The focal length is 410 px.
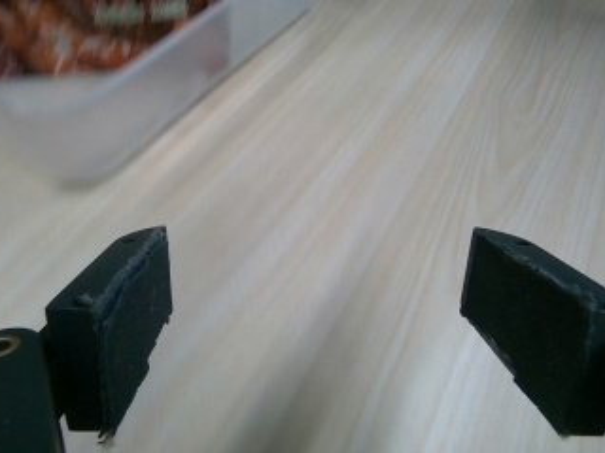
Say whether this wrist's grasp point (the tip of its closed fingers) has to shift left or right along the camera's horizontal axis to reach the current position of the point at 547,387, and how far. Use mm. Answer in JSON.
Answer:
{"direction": "right", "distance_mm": 39}

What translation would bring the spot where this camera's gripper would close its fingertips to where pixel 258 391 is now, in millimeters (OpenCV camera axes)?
(-20, 51, 30)

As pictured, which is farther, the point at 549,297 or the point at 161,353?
the point at 161,353

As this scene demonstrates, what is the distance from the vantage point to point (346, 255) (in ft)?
0.586

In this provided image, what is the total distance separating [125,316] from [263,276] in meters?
0.099

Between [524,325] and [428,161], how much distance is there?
0.488ft

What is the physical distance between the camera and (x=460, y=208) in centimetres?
20.2

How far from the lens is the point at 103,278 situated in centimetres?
6.9

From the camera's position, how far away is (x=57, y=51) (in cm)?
20.5

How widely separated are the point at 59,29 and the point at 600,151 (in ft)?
0.977

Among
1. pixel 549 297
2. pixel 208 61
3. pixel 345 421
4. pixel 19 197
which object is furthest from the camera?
pixel 208 61

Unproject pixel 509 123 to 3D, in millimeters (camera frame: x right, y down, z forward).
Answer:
(119, -59, 242)

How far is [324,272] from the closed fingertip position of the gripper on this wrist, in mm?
61

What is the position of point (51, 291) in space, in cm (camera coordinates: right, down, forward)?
(-9.6, 2.5, 15.2)

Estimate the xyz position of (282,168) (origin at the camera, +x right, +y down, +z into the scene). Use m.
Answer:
(-0.010, -0.028, 0.201)

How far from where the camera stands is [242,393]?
143 millimetres

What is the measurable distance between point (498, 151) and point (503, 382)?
0.410 ft

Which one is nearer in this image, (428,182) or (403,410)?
(403,410)

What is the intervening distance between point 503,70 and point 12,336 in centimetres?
29.9

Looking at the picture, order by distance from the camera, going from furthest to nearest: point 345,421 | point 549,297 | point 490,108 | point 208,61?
point 490,108, point 208,61, point 345,421, point 549,297

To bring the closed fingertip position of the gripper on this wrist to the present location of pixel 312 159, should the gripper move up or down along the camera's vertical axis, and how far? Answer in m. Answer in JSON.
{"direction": "up", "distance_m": 0.041}

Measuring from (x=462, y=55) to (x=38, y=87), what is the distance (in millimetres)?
258

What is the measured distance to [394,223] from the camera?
7.55 inches

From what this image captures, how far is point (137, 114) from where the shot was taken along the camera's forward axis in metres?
0.174

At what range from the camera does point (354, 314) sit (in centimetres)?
16.5

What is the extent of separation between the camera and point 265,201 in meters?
0.189

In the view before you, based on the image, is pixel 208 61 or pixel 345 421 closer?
pixel 345 421
